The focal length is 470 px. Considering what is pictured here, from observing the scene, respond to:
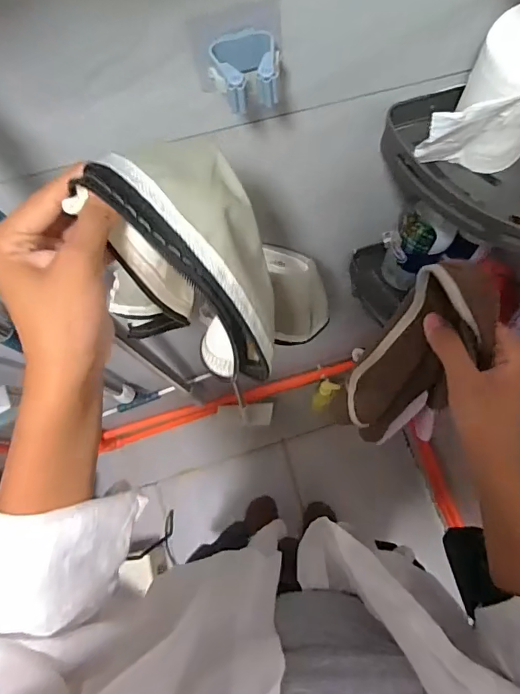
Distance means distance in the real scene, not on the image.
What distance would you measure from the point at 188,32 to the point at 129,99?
0.238 ft

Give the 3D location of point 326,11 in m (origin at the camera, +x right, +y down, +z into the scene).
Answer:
(0.050, -0.252, 0.332)

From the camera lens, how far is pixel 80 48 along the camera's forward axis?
316 millimetres

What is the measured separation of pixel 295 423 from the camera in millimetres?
1467

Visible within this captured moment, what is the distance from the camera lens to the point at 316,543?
44.9 centimetres

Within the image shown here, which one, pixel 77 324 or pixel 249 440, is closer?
pixel 77 324

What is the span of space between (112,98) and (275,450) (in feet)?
4.099

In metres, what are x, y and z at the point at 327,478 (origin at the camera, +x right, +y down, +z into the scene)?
(0.207, 0.390, 1.438)

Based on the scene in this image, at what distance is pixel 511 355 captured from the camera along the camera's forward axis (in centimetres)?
31.4

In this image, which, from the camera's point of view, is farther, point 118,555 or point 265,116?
point 265,116

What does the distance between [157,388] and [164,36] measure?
0.844 meters

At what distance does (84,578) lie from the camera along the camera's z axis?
1.087 ft

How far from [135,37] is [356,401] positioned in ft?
1.122

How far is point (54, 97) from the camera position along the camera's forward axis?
0.342 metres

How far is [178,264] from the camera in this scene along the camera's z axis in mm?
242

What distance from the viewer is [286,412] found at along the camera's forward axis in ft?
4.819

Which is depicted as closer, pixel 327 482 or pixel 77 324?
pixel 77 324

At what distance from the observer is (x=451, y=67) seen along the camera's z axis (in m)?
0.395

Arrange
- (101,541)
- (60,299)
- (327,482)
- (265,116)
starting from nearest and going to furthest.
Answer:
(60,299)
(101,541)
(265,116)
(327,482)

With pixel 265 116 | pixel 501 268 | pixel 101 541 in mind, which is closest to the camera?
pixel 101 541

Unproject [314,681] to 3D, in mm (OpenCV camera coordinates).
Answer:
(28, 169, 252)

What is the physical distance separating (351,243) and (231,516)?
1.075m

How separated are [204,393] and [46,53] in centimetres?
106.1
